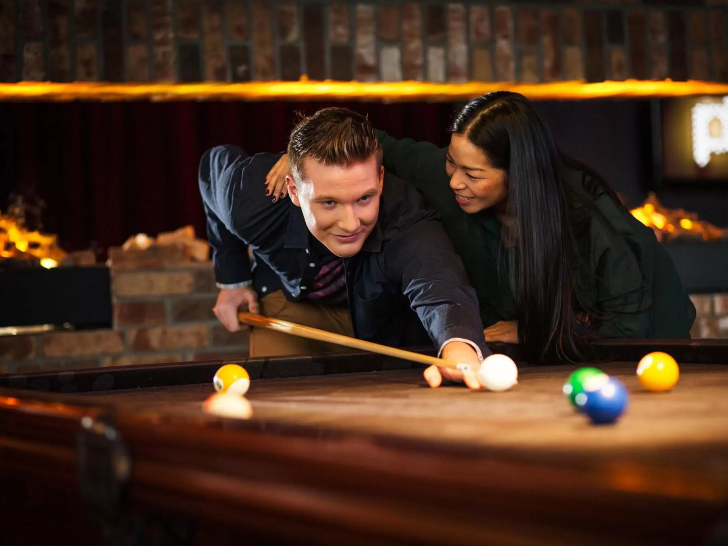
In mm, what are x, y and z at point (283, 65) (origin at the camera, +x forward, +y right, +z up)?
(3881, -329, 850)

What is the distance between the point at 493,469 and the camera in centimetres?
84

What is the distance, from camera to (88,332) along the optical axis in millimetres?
3745

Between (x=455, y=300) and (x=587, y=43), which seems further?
(x=587, y=43)

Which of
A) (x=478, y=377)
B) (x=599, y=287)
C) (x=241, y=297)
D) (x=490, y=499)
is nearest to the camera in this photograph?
(x=490, y=499)

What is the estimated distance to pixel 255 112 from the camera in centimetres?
556

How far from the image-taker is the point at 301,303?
113 inches

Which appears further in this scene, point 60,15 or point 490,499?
point 60,15

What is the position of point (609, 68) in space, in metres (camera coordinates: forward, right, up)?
(4.26, 1.11, 0.92)

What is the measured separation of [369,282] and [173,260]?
1.63m

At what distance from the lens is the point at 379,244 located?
7.55ft

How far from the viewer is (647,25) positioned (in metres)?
4.31

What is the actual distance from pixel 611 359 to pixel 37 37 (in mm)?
2592

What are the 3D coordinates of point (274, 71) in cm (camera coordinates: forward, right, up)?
(387, -37, 82)

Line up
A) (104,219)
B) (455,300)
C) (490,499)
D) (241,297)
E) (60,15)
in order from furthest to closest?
1. (104,219)
2. (60,15)
3. (241,297)
4. (455,300)
5. (490,499)

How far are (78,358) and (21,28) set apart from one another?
129 centimetres

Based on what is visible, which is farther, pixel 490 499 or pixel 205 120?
pixel 205 120

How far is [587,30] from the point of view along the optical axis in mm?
4241

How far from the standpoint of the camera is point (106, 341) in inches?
148

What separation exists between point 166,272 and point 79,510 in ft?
7.86

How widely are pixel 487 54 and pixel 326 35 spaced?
0.72 m

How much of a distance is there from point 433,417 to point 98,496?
47cm

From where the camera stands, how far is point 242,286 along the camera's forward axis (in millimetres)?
2999
